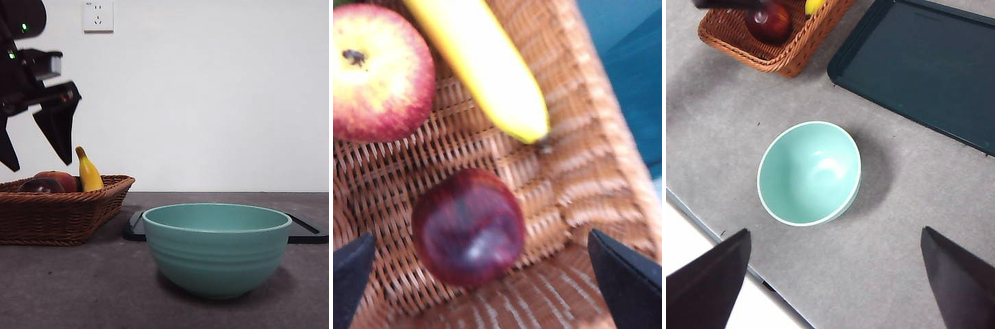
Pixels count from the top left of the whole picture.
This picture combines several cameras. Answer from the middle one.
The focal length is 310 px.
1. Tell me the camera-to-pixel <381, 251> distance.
19.6 cm
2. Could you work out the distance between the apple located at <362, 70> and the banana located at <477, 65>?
6.4 cm
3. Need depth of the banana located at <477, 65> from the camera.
17.7 cm
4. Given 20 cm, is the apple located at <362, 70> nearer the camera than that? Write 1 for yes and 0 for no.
1
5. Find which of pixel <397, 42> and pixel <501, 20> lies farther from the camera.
pixel <501, 20>
